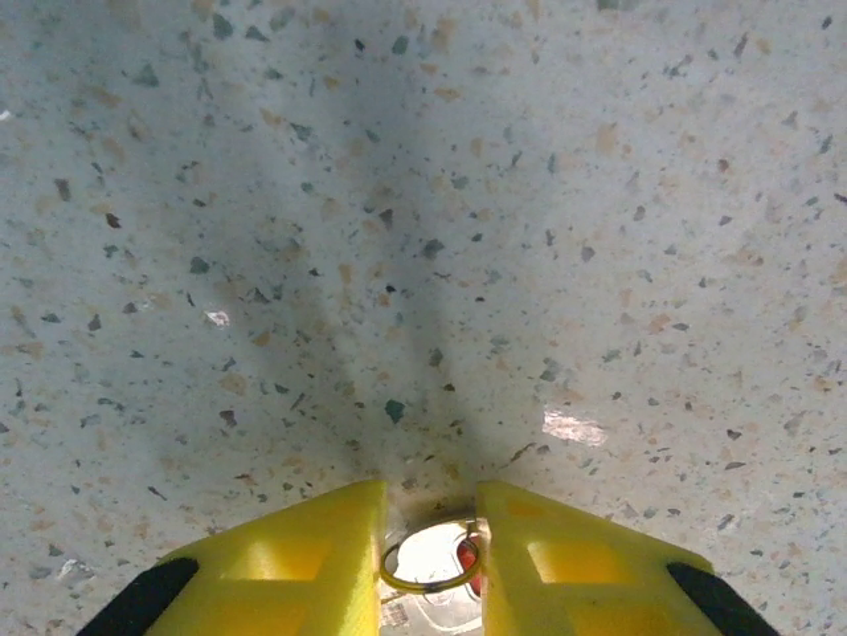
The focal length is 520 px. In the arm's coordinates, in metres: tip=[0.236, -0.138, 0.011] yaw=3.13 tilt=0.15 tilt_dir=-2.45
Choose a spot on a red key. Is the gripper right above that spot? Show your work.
Red key: at (466, 554)
Spot straight below the gripper: (428, 496)
Gap right in the picture: about 0.007 m
Gap up in the picture: about -0.013 m
Picture right, in the arm's axes = (cos(yaw), sin(yaw)) = (cos(3.13), sin(3.13)) = (-1.000, 0.012)
Picture up, in the arm's axes = (-sin(yaw), cos(yaw)) = (-0.012, -1.000)
Move = gap right * picture right + gap up * picture up = 0.007 * (-1.000, 0.012) + (-0.013) * (-0.012, -1.000) = (-0.007, 0.013) m
New position = tip + move = (0.236, -0.138) + (-0.007, 0.013) = (0.229, -0.125) m
Length of the move = sqrt((-0.007)^2 + 0.013^2) = 0.015 m
Lined up (within 0.02 m)? 0.015 < 0.02, so yes
